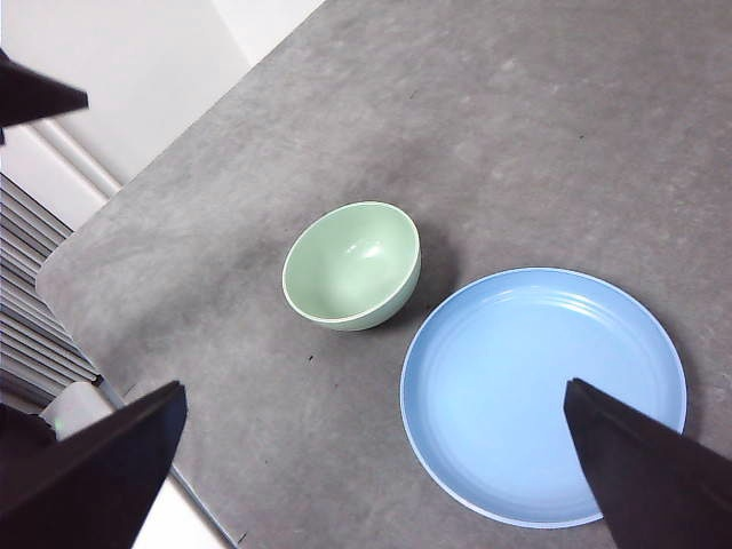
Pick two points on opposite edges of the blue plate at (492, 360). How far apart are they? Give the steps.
True size ~ 19.7 cm
Opposite edges: (447, 490), (626, 294)
Size in pixels = sqrt((626 - 447)**2 + (490 - 294)**2) = 265 px
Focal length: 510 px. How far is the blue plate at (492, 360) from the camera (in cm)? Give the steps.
Depth = focal length * true size / size in pixels = 510 * 19.7 / 265 = 37.9 cm
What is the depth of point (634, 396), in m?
0.368
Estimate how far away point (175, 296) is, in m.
0.602
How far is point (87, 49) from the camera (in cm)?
112.5
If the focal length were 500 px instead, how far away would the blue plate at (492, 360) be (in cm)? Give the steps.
Depth = focal length * true size / size in pixels = 500 * 19.7 / 265 = 37.2 cm
